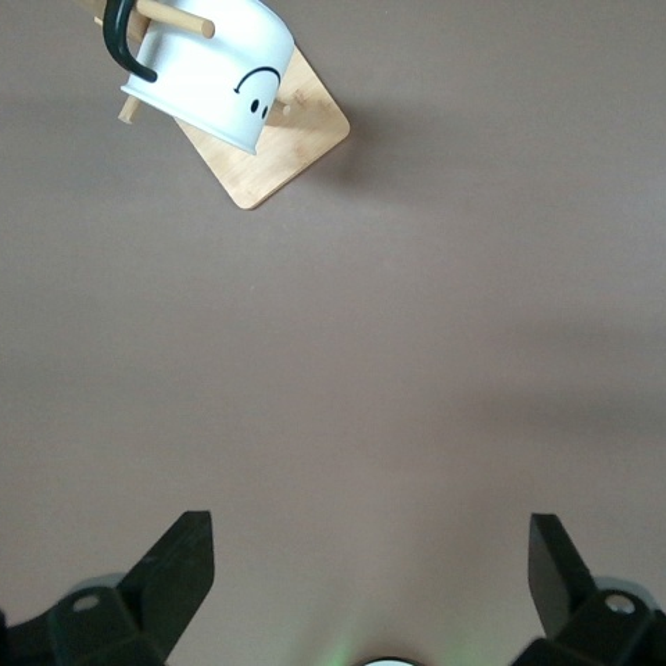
Q1. How far is the cup at <214, 77> laterally from where the fingertips are (m)? Roughly is fine.
A1. 0.11 meters to the left

Q2. What is the depth gap between the gripper fingertips and the cup at <214, 77>, along the approach direction only (m)? Roughly is fine.
A2. Approximately 0.19 meters

